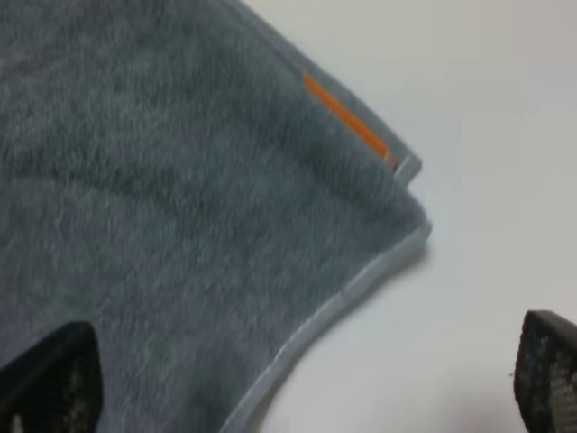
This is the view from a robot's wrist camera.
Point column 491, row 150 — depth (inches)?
Depth: 9.0 in.

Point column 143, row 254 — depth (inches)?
Depth: 7.5 in.

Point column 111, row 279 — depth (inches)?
Depth: 7.5 in.

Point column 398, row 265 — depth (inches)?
Depth: 8.8 in.

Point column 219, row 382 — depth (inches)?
Depth: 7.8 in.

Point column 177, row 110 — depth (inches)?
Depth: 7.6 in.

